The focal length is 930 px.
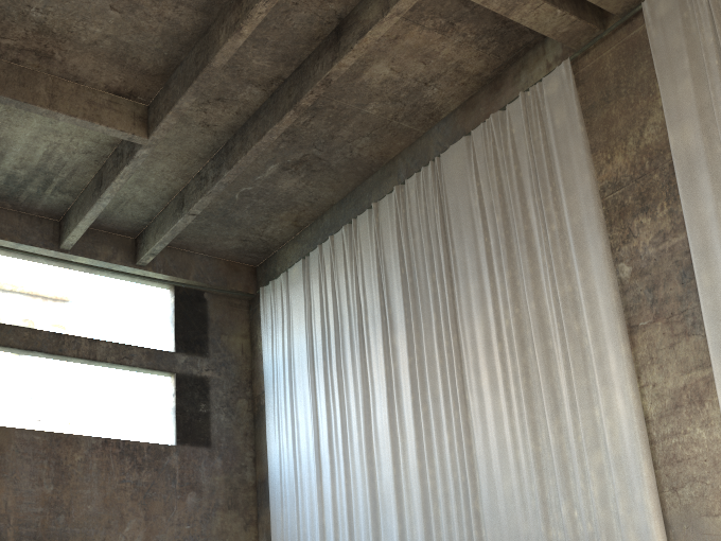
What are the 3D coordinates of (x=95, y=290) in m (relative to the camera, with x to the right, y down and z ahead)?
(-12.46, 0.88, 43.46)

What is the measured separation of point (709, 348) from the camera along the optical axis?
9.85 meters

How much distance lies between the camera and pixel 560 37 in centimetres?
1231

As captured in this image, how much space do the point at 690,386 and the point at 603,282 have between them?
1656mm

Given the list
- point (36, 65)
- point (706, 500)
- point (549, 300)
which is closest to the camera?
point (706, 500)

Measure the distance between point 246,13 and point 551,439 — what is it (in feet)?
20.4

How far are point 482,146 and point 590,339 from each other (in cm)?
355

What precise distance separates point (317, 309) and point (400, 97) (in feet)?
13.0

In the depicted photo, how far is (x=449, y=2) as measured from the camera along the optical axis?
12.4 meters

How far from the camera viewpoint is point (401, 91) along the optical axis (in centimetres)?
1390

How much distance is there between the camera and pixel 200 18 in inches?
478

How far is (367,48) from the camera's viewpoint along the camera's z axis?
39.8ft

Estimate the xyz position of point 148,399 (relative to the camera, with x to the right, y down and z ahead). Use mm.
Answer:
(-9805, 5916, 42354)

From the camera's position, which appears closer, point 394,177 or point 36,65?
point 36,65

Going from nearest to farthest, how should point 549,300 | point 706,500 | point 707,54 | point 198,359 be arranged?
point 706,500 < point 707,54 < point 549,300 < point 198,359

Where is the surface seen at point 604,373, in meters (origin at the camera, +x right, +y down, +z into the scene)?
(2.79, 1.19, 10.84)

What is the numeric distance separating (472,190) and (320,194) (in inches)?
142

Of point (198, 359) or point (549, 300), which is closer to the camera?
point (549, 300)

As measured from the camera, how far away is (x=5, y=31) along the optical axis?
39.3 ft

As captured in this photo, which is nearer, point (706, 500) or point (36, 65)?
point (706, 500)

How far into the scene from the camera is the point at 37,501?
562 inches

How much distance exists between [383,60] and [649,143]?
384 cm

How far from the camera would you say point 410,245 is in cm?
1433
